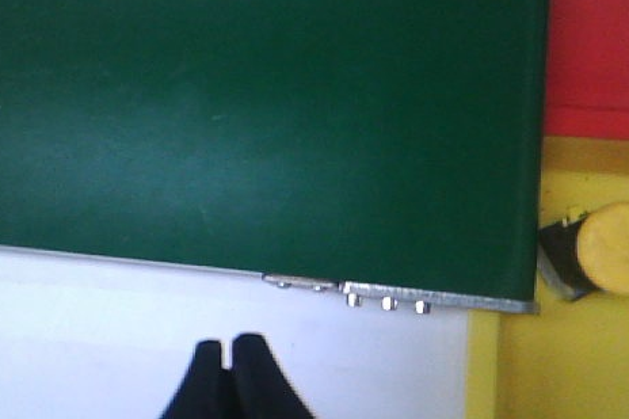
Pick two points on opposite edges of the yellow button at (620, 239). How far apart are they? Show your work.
Actual size ≈ 3.5 cm
Opposite edges: (620, 202), (620, 293)
Size in pixels = 293 - 202 = 91 px
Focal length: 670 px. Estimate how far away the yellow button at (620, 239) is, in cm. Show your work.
Depth = focal length · actual size / size in pixels = 670 · 3.5 / 91 = 25.8 cm
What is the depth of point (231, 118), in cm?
29.5
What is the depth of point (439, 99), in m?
0.285
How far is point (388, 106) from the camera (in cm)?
28.8
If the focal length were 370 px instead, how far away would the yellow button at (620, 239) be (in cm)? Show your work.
Depth = focal length · actual size / size in pixels = 370 · 3.5 / 91 = 14.2 cm
